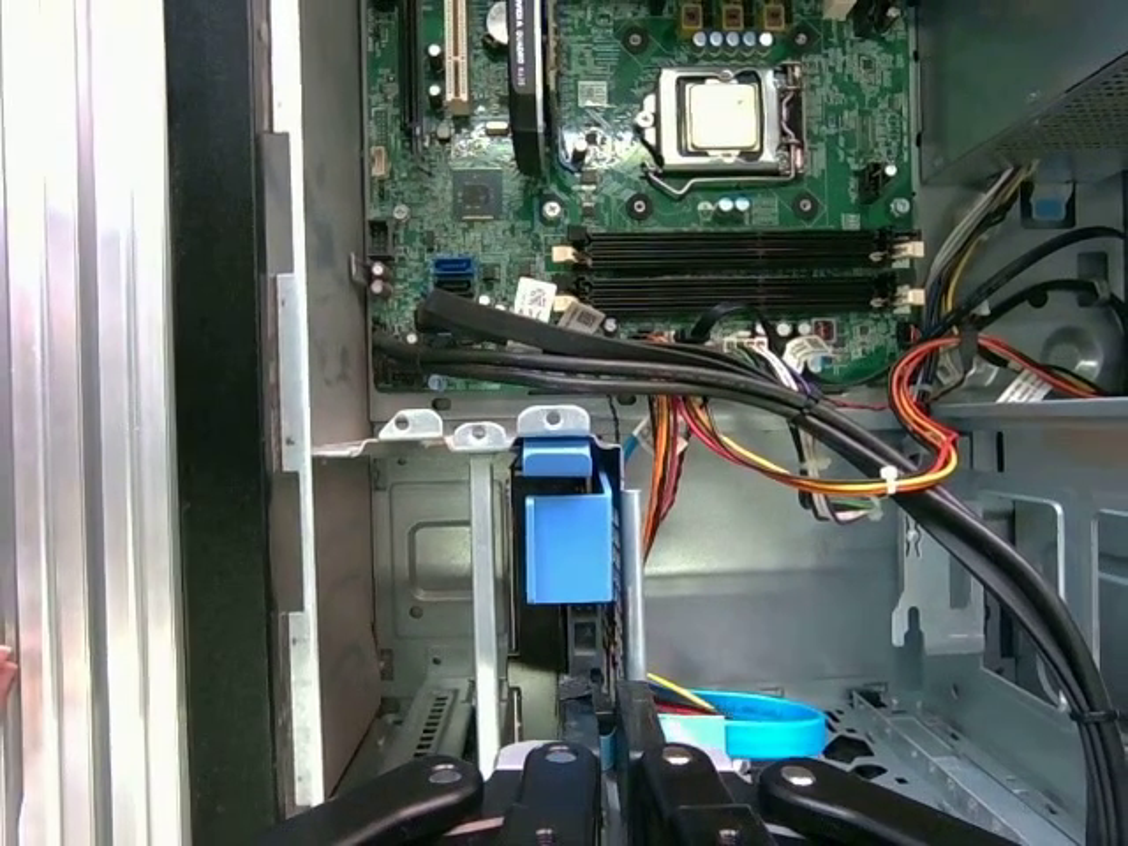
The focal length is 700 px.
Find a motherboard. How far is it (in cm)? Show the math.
Location: (621, 168)
Opposite edges: (369, 190), (912, 190)
Size in the image = 912 - 369 = 543 px
Physical size ~ 24.3 cm
Depth = focal length * physical size / size in the image = 700 * 24.3 / 543 = 31.3 cm
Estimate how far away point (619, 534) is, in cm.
17.8
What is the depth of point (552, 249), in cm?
29.2
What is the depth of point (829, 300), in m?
0.304
